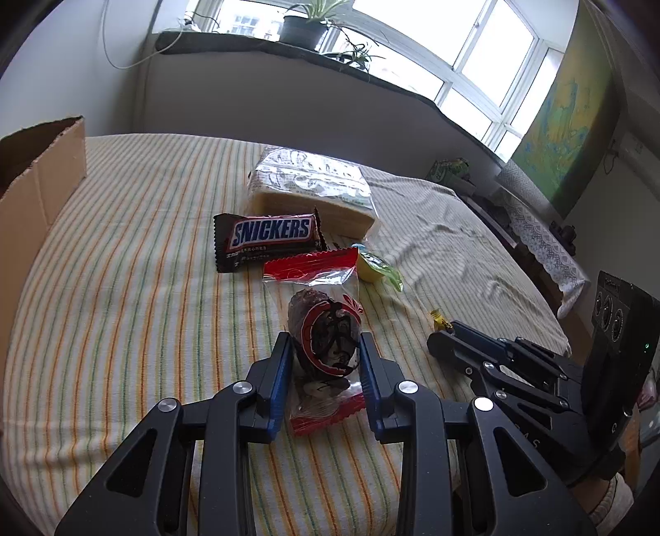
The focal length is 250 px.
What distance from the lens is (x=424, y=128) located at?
0.762 meters

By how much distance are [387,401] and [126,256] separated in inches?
6.33

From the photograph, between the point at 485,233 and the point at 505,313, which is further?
the point at 485,233

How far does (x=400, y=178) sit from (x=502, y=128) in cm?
210.3

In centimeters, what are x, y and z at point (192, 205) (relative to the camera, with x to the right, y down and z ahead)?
(-10.7, -5.5, 17.9)

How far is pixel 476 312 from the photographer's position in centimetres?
21.7

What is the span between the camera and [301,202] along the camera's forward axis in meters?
0.192

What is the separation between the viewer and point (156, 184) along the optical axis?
181 mm

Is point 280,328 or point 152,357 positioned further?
point 280,328

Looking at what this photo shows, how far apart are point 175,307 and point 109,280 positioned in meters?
0.048

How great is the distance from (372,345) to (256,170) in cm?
16.5

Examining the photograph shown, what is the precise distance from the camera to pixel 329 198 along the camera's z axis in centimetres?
19.9

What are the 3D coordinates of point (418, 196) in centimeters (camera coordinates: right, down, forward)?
(15.7, -13.0, 39.2)

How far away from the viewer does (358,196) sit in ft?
0.701

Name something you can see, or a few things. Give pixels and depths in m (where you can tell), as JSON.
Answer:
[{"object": "red-edged clear snack packet", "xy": [326, 325]}, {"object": "open cardboard box", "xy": [36, 194]}, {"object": "green jelly cup", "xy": [375, 268], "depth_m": 0.173}, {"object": "clear-wrapped cake block", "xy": [312, 194]}]

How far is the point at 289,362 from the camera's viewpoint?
101 millimetres

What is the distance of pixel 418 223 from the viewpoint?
1.027 ft

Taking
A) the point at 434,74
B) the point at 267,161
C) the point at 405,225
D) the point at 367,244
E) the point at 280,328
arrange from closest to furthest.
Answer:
the point at 280,328, the point at 267,161, the point at 367,244, the point at 405,225, the point at 434,74
